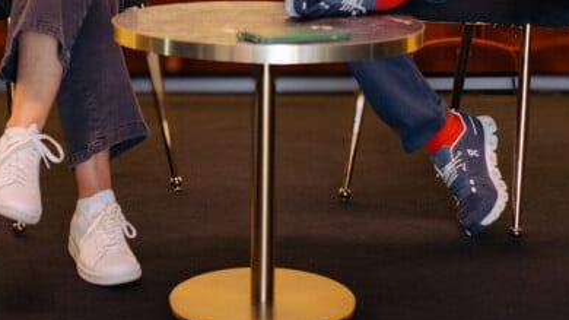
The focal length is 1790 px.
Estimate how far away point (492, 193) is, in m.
3.904
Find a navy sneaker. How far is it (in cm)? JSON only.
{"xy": [473, 174], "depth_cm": 391.3}
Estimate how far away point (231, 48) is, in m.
3.142
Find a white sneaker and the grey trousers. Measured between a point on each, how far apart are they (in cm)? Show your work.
White sneaker: pixel (19, 173), depth ~ 341.2 cm
Grey trousers: pixel (60, 3), depth ~ 353.1 cm
Difference in the image plane ~ 33.0 cm
Depth difference = 353.1 - 341.2 = 11.9 cm
Straight-line distance = sqrt(difference in the image plane**2 + depth difference**2) = sqrt(33.0**2 + 11.9**2) = 35.1 cm
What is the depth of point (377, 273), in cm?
368.6
